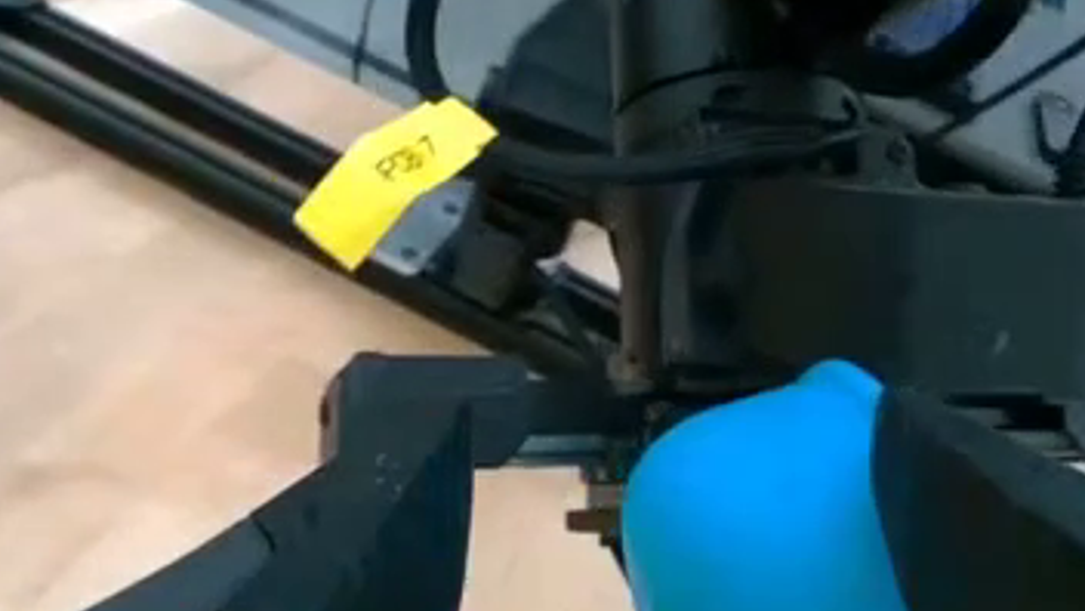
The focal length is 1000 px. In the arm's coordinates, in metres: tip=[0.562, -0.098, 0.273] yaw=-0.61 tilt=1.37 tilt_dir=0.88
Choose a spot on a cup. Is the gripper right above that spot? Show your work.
Cup: pixel (787, 594)
Where the gripper would land: (634, 519)
Error right in the image ~ 0.015 m
Error up in the image ~ -0.010 m
Image right, in the arm's axes = (cos(yaw), sin(yaw)) = (cos(-0.61), sin(-0.61)) = (0.820, -0.573)
Image up, in the arm's axes = (-sin(yaw), cos(yaw)) = (0.573, 0.820)
Move = error right * image right + error up * image up = 0.015 * (0.820, -0.573) + (-0.010) * (0.573, 0.820) = (0.007, -0.017) m
Target = tip + move = (0.562, -0.098) + (0.007, -0.017) = (0.569, -0.115) m
Length of the move = sqrt(0.007**2 + (-0.017)**2) = 0.018 m
Lined up (within 0.02 m)? 0.018 < 0.02, so yes
